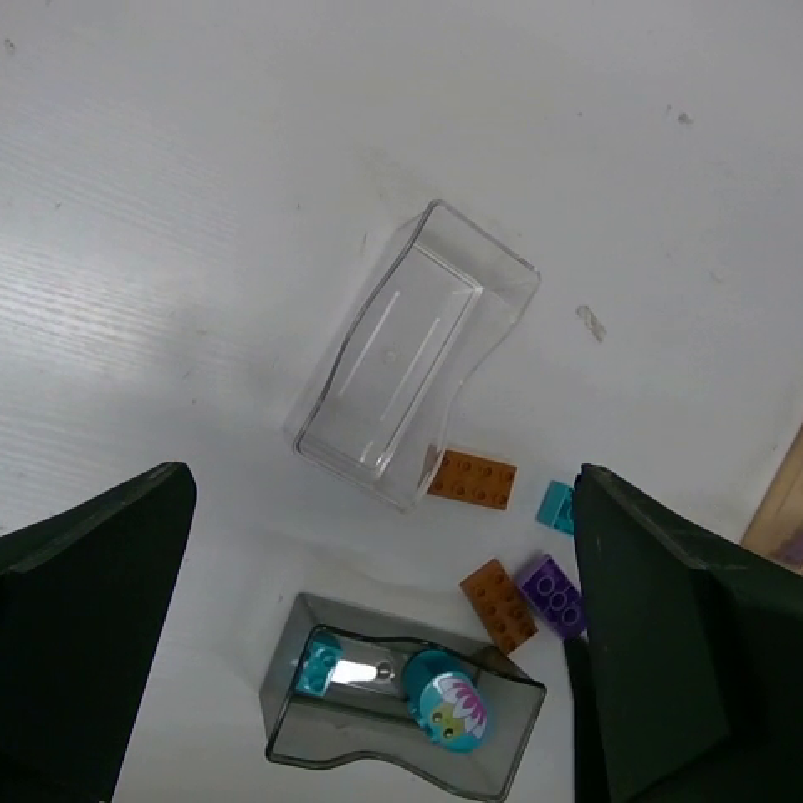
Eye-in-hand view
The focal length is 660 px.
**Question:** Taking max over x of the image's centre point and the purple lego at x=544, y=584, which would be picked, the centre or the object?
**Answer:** The object

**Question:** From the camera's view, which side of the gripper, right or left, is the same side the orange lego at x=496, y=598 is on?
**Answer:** Right

